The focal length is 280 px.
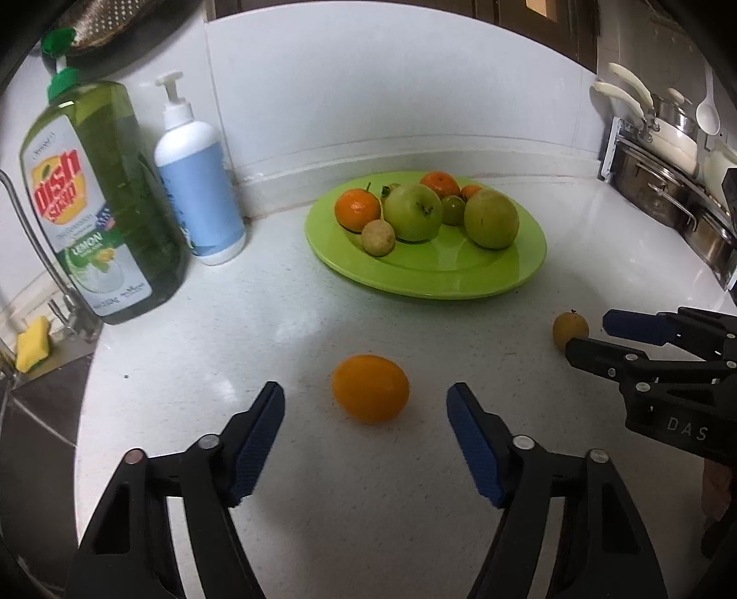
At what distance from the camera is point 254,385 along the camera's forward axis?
15.7 cm

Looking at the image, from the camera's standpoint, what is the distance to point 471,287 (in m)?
0.178

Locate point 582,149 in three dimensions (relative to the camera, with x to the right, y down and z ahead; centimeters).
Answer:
(45.9, -34.5, 38.7)

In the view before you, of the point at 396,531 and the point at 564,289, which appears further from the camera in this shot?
the point at 564,289

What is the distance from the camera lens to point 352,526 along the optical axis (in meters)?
0.103

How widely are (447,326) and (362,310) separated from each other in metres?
0.058

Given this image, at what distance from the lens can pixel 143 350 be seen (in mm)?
178

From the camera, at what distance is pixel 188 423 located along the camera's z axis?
0.454 ft

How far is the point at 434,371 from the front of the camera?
0.158 meters

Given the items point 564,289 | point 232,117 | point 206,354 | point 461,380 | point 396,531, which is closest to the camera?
point 396,531

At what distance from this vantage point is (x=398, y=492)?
0.372 feet

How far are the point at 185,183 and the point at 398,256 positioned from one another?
0.187 m

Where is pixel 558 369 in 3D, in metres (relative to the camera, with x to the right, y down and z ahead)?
(0.124, 0.036, 0.149)

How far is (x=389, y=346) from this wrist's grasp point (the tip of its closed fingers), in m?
0.047

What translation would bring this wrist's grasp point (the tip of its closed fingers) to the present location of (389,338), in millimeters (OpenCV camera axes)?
(15, -19, 45)

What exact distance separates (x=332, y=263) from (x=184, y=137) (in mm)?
161

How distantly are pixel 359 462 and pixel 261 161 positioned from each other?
1.008ft

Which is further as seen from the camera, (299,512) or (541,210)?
(541,210)

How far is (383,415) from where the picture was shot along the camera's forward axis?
126mm

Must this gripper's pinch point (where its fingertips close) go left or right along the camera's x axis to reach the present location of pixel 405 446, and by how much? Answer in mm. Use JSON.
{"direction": "right", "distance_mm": 20}

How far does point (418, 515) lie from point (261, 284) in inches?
7.76

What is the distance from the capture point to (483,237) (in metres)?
0.211

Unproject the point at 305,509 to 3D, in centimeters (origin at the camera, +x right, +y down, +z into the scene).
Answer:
(-2.8, 9.3, 10.9)

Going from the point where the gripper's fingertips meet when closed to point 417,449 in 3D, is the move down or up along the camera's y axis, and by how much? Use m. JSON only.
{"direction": "down", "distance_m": 0.033}

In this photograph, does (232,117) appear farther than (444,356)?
Yes

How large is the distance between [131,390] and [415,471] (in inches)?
7.92

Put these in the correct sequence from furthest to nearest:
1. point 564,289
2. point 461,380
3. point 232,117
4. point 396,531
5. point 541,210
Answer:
point 541,210
point 232,117
point 564,289
point 461,380
point 396,531
